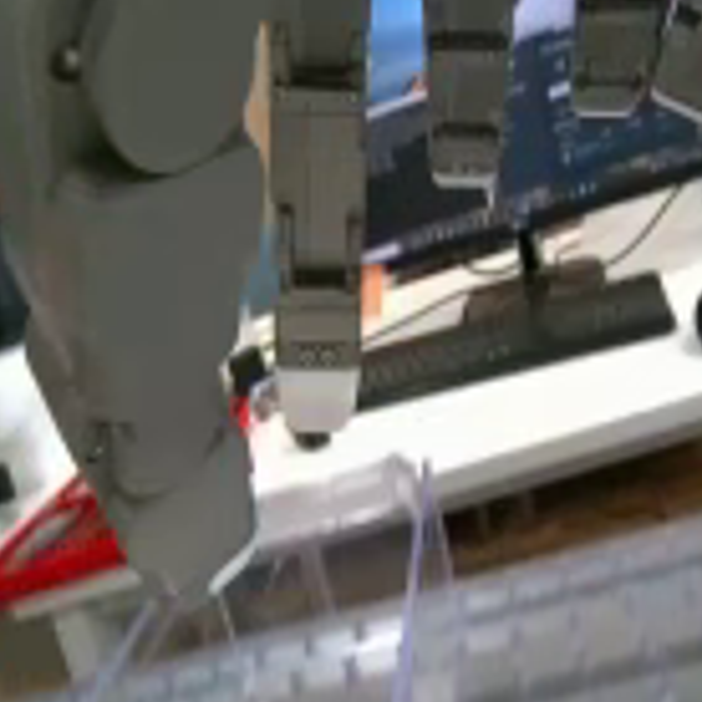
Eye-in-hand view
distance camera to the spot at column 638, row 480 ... 1.860 metres.
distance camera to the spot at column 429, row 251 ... 0.960 metres.
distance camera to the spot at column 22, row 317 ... 1.015 metres.
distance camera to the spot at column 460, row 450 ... 0.628 metres.
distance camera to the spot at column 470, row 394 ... 0.734 metres.
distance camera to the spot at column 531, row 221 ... 0.911 metres.
